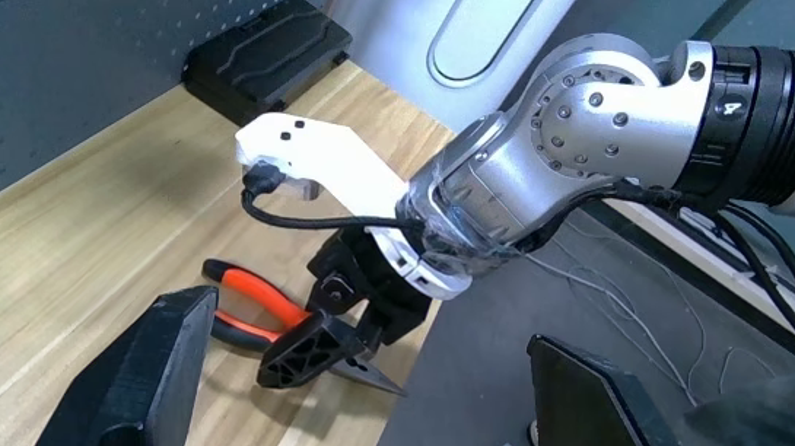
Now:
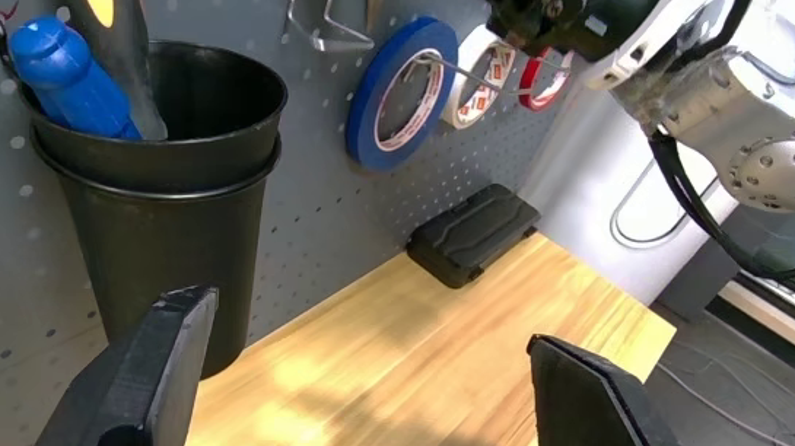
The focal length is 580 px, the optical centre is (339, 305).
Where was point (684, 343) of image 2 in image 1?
hidden
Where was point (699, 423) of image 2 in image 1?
[514, 270]
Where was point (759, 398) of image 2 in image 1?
[562, 241]
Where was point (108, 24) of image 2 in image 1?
out of view
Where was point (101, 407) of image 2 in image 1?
on the gripper
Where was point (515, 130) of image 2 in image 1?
out of view
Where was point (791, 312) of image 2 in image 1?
hidden
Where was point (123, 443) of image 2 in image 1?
on the gripper
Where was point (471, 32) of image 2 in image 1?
out of view
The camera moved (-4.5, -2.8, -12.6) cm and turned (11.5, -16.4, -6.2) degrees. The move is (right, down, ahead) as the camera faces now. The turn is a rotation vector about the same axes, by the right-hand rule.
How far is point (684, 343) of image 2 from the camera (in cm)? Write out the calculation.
In image 1: hidden, so can't triangulate
Depth by eye ≈ 152.6 cm
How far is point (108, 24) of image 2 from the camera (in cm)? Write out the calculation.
In image 1: out of view, so can't triangulate
Depth by eye ≈ 18.1 cm
